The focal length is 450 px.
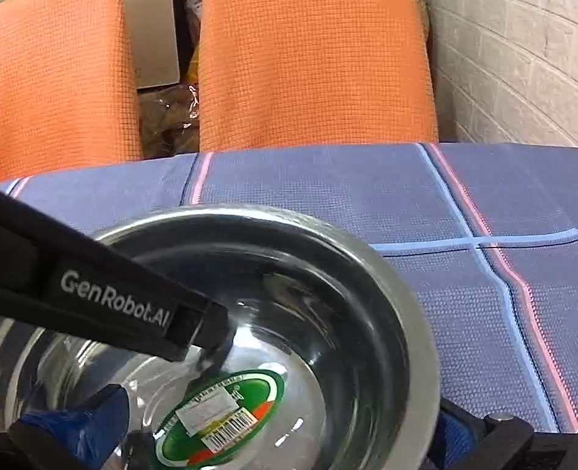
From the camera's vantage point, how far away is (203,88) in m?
0.68

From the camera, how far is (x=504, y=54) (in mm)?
647

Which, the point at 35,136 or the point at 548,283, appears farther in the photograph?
the point at 35,136

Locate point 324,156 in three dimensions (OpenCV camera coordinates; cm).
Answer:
(2.3, -5.2, 29.7)

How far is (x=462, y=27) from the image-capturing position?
793mm

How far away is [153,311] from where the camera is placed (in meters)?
0.11

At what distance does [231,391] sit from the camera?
5.57 inches

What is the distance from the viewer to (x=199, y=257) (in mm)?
154

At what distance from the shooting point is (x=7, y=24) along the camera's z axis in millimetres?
607

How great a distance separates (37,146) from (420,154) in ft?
2.10

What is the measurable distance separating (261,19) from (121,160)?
0.996 ft

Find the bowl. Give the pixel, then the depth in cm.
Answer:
[335, 272], 14.2 cm

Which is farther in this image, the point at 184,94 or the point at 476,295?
the point at 184,94

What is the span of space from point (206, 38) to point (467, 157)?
501 mm

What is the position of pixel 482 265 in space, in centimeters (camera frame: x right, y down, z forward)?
(9.3, 1.3, 20.6)

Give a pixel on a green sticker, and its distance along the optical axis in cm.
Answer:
[222, 420], 13.4 cm

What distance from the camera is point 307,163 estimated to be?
29.0cm

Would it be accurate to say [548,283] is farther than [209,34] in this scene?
No

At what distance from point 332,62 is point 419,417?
25.69 inches
